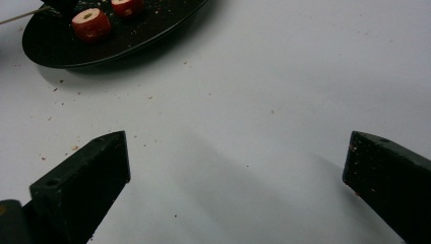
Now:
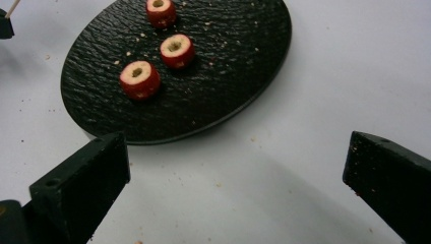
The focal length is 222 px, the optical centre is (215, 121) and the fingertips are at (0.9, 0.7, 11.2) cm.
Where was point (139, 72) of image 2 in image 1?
[89, 15]
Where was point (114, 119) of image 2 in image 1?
[65, 55]
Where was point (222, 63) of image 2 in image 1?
[165, 11]
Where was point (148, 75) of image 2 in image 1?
[96, 16]
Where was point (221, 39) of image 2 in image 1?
out of view
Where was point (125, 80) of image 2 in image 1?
[75, 21]
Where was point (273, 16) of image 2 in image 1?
out of view
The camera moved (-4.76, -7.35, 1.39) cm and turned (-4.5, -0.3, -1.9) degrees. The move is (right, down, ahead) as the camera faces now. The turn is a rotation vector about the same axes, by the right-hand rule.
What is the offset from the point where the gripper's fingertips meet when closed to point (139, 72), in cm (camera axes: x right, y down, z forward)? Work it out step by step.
In image 1: (89, 15)
Lens distortion: small
Without the rotation = (89, 15) rotated by (4.5, 0.3, 1.9) degrees = (89, -11)
Shift in y = -11 - 72 = -83 px
Pixels from centre = -11 - 121 = -132 px
Depth = (focal length * move down - pixels from centre * move ahead) / shift = (222 * (-7.35) - (-132) * 1.39) / (-83) = (-1631.7 - (-183.48)) / (-83) = -1448.22 / (-83) = 17.4 cm
Right of the camera = (x - centre x) * depth / focal length = (139 - 215) * 17.4 / 222 = -6.0 cm
Down from the camera = (y - centre y) * depth / focal length = (72 - 121) * 17.4 / 222 = -3.8 cm
Offset = (right, down, depth) - fingertips = (-6.0, -3.8, 17.4) - (0.9, 0.7, 11.2) = (-6.9, -4.5, 6.2) cm
Would the fingertips close on that exact spot? no
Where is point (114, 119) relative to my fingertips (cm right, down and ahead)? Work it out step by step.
In image 1: (65, 55)
Lens distortion: small
Without the rotation = (65, 55) rotated by (4.5, 0.3, 1.9) degrees = (65, 31)
Shift in y = 31 - 119 = -88 px
Pixels from centre = 31 - 121 = -90 px
Depth = (focal length * move down - pixels from centre * move ahead) / shift = (222 * (-7.35) - (-90) * 1.39) / (-88) = (-1631.7 - (-125.1)) / (-88) = -1506.6 / (-88) = 17.1 cm
Right of the camera = (x - centre x) * depth / focal length = (114 - 215) * 17.1 / 222 = -7.8 cm
Down from the camera = (y - centre y) * depth / focal length = (119 - 121) * 17.1 / 222 = -0.2 cm
Offset = (right, down, depth) - fingertips = (-7.8, -0.2, 17.1) - (0.9, 0.7, 11.2) = (-8.7, -0.9, 5.9) cm
Would the fingertips close on that exact spot? no
